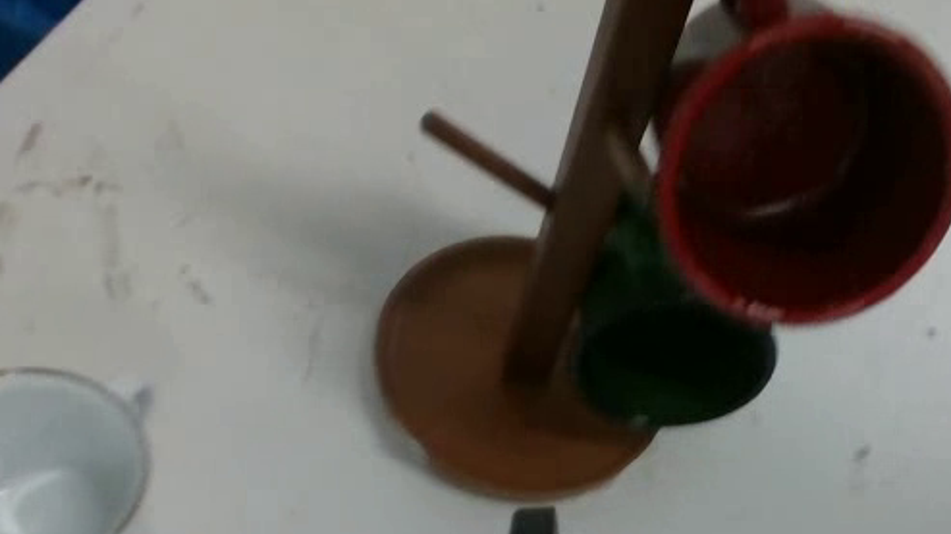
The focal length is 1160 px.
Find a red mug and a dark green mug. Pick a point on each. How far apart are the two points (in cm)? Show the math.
Red mug: at (816, 157), depth ≈ 43.4 cm
Dark green mug: at (662, 359), depth ≈ 53.0 cm
Offset in the image plane ≈ 9.0 cm
Depth offset = 53.0 − 43.4 = 9.6 cm
Distance = √(offset in the image plane² + depth offset²) = √(9.0² + 9.6²) = 13.2 cm
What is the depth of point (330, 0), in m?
0.667
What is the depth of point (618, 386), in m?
0.518
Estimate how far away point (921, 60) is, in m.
0.348
